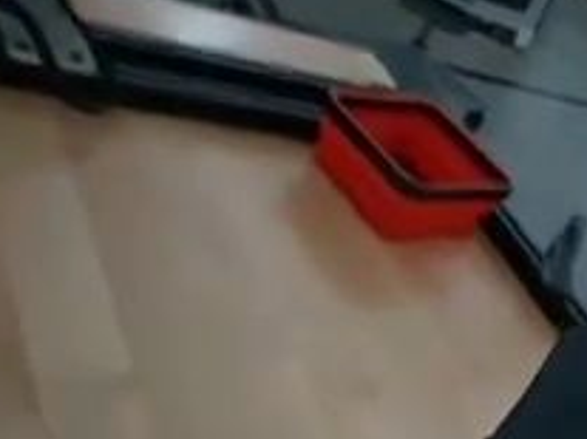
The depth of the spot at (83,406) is 0.421 meters.
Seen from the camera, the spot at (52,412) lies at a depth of 0.414 meters.
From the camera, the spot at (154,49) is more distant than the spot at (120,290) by 0.173 meters.
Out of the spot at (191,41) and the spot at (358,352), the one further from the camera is the spot at (191,41).
